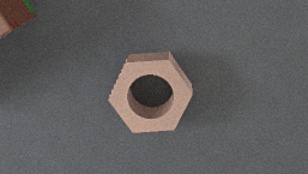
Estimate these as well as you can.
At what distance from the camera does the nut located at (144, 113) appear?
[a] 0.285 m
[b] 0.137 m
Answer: [a]
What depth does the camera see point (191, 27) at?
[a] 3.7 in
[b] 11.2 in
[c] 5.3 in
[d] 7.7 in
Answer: [b]
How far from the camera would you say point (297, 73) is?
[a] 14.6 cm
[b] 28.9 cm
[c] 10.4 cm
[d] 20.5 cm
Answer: [b]
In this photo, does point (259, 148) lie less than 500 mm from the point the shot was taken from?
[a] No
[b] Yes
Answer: [b]
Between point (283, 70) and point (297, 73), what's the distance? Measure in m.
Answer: 0.009 m.
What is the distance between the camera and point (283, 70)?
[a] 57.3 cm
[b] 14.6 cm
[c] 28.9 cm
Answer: [c]
